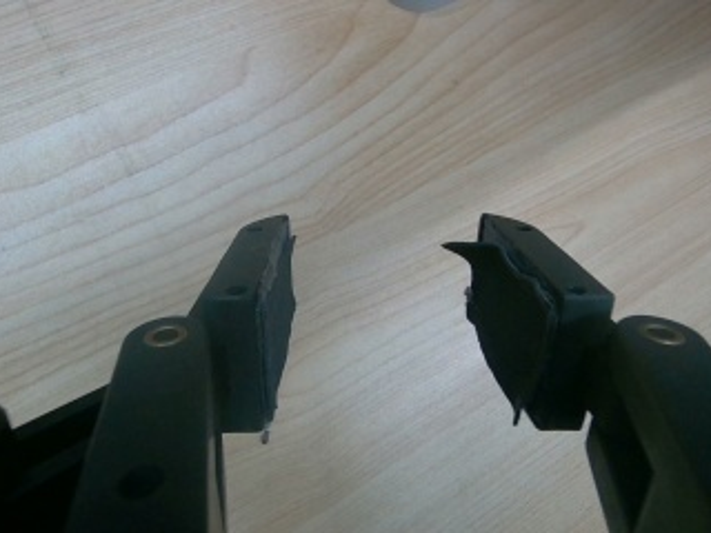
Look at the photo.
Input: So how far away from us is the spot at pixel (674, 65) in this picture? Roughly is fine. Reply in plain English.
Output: Around 247mm.
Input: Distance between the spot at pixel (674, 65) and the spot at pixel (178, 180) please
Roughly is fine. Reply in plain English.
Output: Around 250mm.
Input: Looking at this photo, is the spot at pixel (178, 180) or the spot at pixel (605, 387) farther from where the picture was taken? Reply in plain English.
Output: That would be the spot at pixel (178, 180).
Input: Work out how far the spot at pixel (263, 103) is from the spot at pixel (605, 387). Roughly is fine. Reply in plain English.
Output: approx 169mm
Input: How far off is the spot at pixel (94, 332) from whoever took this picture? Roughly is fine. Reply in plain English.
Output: Depth: 173mm.
